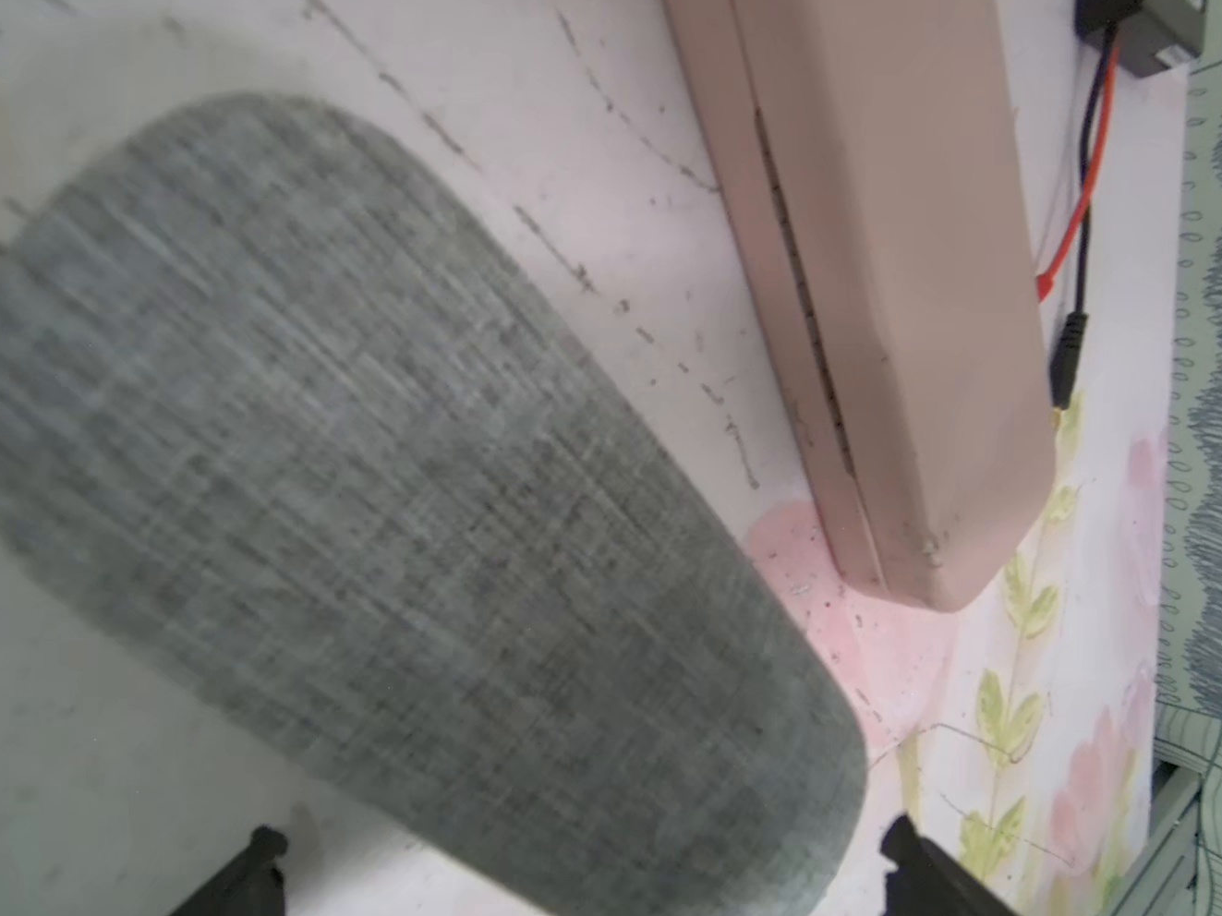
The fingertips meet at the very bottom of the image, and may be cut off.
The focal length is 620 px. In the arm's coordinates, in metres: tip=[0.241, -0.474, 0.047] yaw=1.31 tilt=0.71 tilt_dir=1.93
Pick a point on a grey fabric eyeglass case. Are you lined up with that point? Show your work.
Grey fabric eyeglass case: pixel (296, 443)
Going straight down, the gripper lands at: (497, 794)
Offset right in the image ≈ -0.040 m
Offset up in the image ≈ 0.062 m
Image right, in the arm's axes = (cos(yaw), sin(yaw)) = (cos(1.31), sin(1.31)) = (0.258, 0.966)
Image up, in the arm's axes = (-sin(yaw), cos(yaw)) = (-0.966, 0.258)
Move = offset right × image right + offset up × image up = -0.040 × (0.258, 0.966) + 0.062 × (-0.966, 0.258) = (-0.070, -0.023) m
New position = tip + move = (0.241, -0.474) + (-0.070, -0.023) = (0.171, -0.497) m
Length of the move = √((-0.070)² + (-0.023)²) = 0.074 m
Lined up (within 0.02 m)? 0.074 ≥ 0.02, so no
